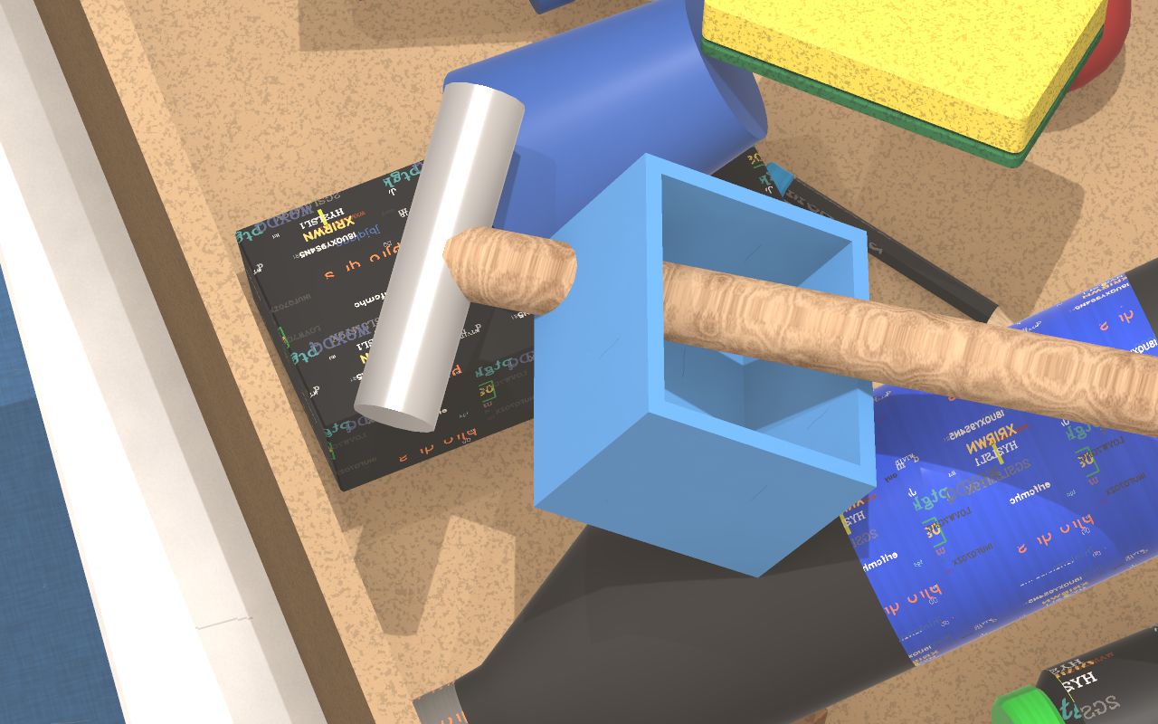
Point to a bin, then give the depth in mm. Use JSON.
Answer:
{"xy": [671, 450], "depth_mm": 1596}

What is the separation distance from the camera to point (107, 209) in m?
1.85

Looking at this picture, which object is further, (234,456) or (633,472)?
(234,456)

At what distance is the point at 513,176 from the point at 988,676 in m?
0.25

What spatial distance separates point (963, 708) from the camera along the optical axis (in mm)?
1795

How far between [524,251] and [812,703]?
6.94 inches

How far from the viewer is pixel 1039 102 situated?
1.67 metres

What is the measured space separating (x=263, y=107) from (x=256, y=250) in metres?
0.08

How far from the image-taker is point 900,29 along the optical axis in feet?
5.53

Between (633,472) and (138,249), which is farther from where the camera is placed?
(138,249)

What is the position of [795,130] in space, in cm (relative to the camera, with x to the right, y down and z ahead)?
(7.7, -8.2, 185.8)

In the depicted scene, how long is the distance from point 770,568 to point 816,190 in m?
0.22

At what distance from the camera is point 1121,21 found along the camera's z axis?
1820 millimetres

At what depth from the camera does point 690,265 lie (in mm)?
1672

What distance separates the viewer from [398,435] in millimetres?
1768

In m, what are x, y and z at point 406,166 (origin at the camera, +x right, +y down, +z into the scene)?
(-0.061, -0.070, 1.852)

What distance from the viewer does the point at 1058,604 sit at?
1.81m

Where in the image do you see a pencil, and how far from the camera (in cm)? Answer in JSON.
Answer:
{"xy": [892, 251], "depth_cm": 183.5}

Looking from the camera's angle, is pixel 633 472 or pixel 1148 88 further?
pixel 1148 88
